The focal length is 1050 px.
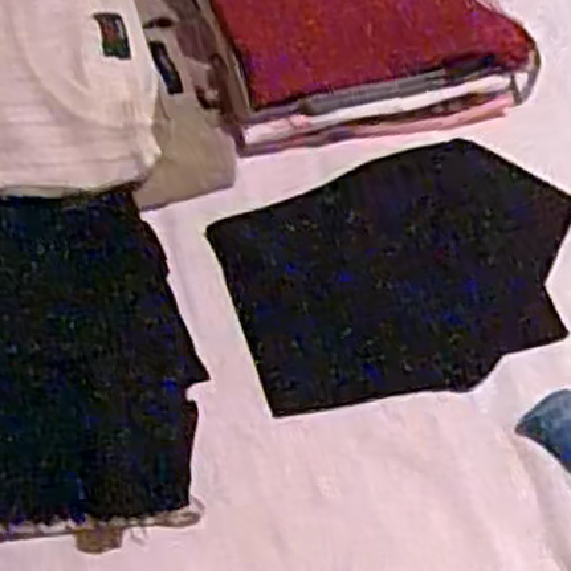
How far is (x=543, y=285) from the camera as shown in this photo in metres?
0.772

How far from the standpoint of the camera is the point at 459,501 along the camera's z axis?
0.680 metres

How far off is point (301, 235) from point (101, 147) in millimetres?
160

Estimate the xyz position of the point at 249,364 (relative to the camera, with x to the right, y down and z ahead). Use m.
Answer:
(-0.026, 0.056, 0.733)

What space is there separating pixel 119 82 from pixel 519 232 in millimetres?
317

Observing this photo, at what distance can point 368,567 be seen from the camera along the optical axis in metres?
0.650

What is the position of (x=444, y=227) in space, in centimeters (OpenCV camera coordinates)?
(11.6, -4.3, 78.1)

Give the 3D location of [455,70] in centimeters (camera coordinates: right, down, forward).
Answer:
(13.4, -17.1, 84.7)

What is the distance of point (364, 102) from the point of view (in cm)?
83.3

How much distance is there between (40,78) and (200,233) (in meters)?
0.164

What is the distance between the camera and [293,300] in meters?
0.760

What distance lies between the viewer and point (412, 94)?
841 millimetres

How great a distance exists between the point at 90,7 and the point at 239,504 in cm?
39.9

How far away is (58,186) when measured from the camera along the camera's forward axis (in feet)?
2.456

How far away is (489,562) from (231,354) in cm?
21.9

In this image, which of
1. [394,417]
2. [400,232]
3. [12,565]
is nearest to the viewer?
[12,565]

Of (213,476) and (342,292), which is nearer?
(213,476)

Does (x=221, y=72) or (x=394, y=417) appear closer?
(x=394, y=417)

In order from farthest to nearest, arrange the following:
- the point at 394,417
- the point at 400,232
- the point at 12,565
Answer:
the point at 400,232 → the point at 394,417 → the point at 12,565

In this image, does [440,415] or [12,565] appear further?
[440,415]

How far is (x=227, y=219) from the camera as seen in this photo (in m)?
0.786

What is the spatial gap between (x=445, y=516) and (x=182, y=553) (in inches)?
6.69

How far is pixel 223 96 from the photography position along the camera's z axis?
2.764 feet
